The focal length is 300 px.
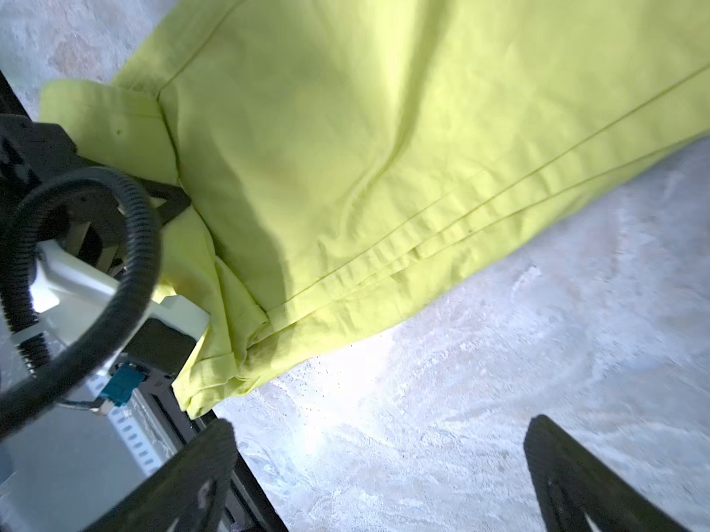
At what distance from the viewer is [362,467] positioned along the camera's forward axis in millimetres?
284

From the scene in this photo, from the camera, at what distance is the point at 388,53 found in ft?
0.599

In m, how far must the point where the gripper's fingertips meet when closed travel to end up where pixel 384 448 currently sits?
0.203

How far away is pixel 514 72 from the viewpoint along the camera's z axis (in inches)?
6.52

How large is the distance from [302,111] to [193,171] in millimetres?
104

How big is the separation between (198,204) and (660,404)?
0.365 m

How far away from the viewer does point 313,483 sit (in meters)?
0.309

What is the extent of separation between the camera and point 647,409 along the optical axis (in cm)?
19.2

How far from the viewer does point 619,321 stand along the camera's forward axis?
18.5 cm

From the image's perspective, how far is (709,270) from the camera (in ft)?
0.546

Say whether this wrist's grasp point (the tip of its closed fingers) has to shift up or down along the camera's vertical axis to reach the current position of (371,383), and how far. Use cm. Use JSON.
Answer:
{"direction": "down", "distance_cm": 4.4}

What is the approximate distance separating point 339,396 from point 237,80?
0.825 ft

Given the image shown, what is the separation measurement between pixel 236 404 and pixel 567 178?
33.7 cm

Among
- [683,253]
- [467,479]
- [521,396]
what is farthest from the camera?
[467,479]

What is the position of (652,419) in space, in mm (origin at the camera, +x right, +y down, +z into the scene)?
(203, 98, 193)

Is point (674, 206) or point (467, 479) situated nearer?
point (674, 206)

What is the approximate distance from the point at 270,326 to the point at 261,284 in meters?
0.034

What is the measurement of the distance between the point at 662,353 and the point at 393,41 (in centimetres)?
25.4

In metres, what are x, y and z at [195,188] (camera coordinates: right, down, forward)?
(-0.129, -0.059, 0.251)

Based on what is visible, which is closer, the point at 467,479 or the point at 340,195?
the point at 340,195

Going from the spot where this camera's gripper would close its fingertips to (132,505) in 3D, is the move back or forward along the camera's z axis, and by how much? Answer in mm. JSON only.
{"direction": "back", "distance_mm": 29}

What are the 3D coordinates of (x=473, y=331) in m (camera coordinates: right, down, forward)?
(0.088, 0.045, 0.216)

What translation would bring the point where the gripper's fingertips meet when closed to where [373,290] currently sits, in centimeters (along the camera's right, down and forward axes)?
(0.9, -3.3, 12.8)

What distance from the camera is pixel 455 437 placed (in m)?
0.243

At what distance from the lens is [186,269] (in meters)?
0.215

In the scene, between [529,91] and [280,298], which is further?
[280,298]

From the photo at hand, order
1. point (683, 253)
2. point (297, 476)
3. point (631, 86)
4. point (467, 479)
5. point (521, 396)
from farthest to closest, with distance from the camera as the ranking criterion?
point (297, 476) > point (467, 479) > point (521, 396) > point (683, 253) > point (631, 86)
